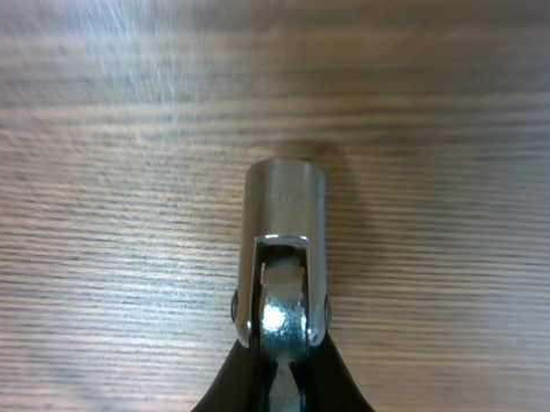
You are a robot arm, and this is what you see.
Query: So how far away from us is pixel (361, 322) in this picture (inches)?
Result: 4.5 in
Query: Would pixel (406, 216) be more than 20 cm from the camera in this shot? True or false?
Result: false
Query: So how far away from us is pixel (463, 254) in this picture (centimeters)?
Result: 10.4 cm
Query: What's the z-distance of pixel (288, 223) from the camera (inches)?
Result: 2.7 in
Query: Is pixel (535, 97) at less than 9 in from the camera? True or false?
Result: true
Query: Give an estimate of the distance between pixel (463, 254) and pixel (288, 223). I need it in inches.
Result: 2.5 in
